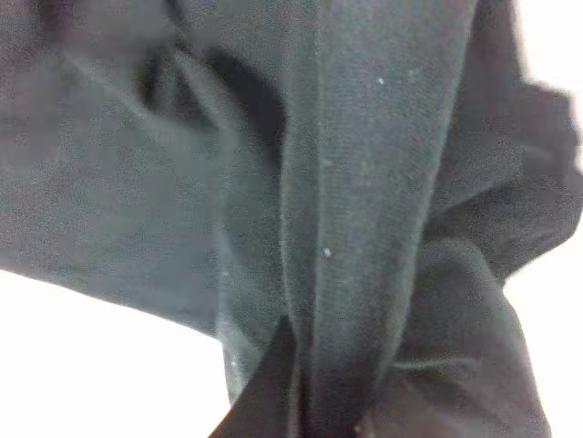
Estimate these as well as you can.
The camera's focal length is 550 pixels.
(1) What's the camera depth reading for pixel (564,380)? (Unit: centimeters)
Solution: Looks like 25.1 centimetres.
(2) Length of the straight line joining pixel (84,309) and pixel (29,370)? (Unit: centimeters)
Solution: Looks like 4.8 centimetres.
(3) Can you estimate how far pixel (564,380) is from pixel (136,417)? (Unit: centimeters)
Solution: 21.2 centimetres
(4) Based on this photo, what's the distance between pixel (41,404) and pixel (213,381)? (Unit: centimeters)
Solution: I'd say 10.1 centimetres.
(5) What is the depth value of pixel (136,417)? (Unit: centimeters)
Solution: The depth is 29.6 centimetres.
